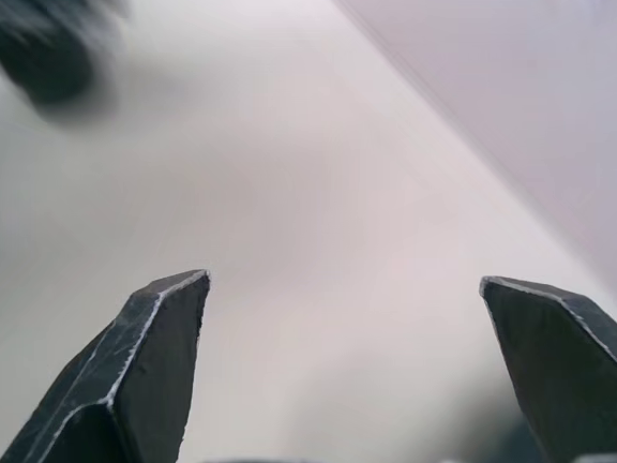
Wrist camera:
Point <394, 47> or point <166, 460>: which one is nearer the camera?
point <166, 460>
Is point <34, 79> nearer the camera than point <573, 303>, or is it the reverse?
point <573, 303>
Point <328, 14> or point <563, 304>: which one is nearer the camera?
point <563, 304>
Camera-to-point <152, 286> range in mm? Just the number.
87
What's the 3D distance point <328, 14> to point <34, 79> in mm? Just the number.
210
